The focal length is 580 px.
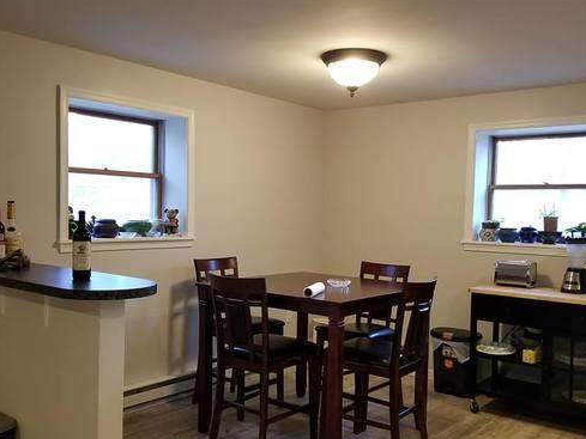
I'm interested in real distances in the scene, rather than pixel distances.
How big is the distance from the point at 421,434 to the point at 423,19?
7.03 ft

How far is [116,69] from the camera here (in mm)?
3697

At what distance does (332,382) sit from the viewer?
9.09 ft

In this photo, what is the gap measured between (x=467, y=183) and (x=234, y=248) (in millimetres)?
1896

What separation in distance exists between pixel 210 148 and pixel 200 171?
0.19 m

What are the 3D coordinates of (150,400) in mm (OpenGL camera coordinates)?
(-962, -1222, -3892)

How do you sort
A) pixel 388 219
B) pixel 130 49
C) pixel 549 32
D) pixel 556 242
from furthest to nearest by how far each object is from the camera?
pixel 388 219 > pixel 556 242 > pixel 130 49 > pixel 549 32

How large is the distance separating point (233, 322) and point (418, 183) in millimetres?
2393

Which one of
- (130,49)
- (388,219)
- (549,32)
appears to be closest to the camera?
(549,32)

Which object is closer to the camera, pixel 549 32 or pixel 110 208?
pixel 549 32

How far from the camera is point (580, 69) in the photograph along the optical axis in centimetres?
365

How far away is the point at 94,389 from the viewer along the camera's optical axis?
7.35 feet

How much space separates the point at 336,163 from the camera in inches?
209

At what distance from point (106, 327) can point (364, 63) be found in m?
2.03

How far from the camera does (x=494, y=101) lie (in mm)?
4388

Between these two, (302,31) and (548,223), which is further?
(548,223)

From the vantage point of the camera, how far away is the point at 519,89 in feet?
13.9

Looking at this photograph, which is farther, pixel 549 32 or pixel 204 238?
pixel 204 238

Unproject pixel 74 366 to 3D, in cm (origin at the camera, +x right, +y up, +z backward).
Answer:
(-87, -59, -232)

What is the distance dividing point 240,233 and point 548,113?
2442mm

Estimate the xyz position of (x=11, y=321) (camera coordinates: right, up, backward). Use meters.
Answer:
(-1.30, -0.47, -2.68)

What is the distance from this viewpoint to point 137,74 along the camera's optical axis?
3.81 m

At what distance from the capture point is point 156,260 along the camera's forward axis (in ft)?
13.0
